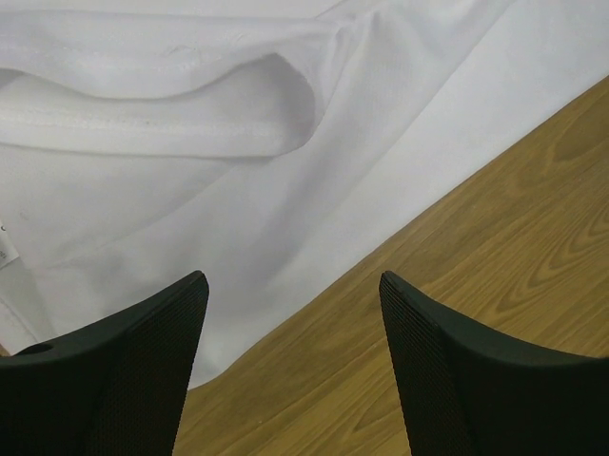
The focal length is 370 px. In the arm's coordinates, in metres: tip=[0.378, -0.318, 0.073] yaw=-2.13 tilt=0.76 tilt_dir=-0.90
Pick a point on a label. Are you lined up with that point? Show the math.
Label: pixel (9, 254)
Going straight down, the gripper lands at: (266, 252)
Error right in the picture ≈ -0.116 m
Error up in the picture ≈ 0.008 m
Picture right, in the arm's axes = (cos(yaw), sin(yaw)) = (cos(-2.13), sin(-2.13)) = (-0.531, -0.848)
Picture up, in the arm's axes = (-sin(yaw), cos(yaw)) = (0.848, -0.531)
Move = error right * picture right + error up * picture up = -0.116 * (-0.531, -0.848) + 0.008 * (0.848, -0.531) = (0.068, 0.094) m
Goal = tip + move = (0.378, -0.318) + (0.068, 0.094) = (0.446, -0.224) m
Length of the move = sqrt(0.068^2 + 0.094^2) = 0.116 m
Lined up (within 0.02 m)? 0.116 >= 0.02, so no
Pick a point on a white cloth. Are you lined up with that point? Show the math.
White cloth: pixel (188, 137)
Going straight down, the gripper lands at: (266, 252)
Error right in the picture ≈ -0.036 m
Error up in the picture ≈ 0.059 m
Picture right, in the arm's axes = (cos(yaw), sin(yaw)) = (cos(-2.13), sin(-2.13)) = (-0.531, -0.848)
Picture up, in the arm's axes = (-sin(yaw), cos(yaw)) = (0.848, -0.531)
Move = error right * picture right + error up * picture up = -0.036 * (-0.531, -0.848) + 0.059 * (0.848, -0.531) = (0.069, -0.001) m
Goal = tip + move = (0.378, -0.318) + (0.069, -0.001) = (0.447, -0.319) m
Length of the move = sqrt(0.069^2 + (-0.001)^2) = 0.069 m
Lined up (within 0.02 m)? 0.069 >= 0.02, so no
